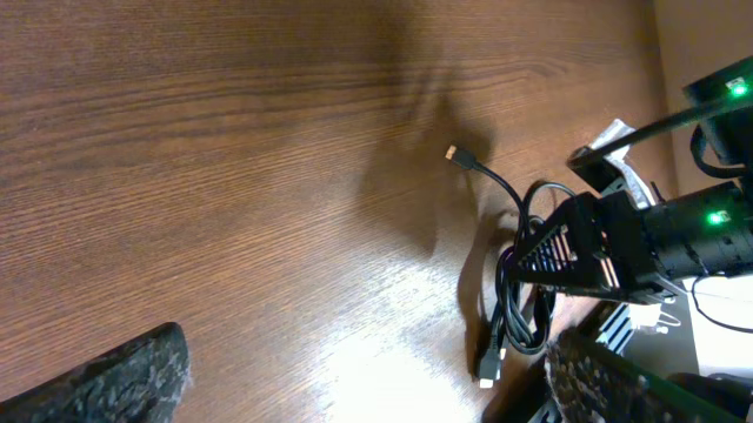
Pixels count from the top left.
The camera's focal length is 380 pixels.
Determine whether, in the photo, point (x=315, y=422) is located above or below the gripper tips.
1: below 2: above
1: below
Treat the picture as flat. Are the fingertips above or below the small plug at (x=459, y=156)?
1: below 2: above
1: below
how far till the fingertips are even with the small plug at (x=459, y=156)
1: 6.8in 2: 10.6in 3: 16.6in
2: 10.6in
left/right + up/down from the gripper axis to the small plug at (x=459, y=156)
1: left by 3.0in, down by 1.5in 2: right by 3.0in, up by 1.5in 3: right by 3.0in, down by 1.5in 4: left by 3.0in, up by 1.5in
3: right by 3.0in, down by 1.5in
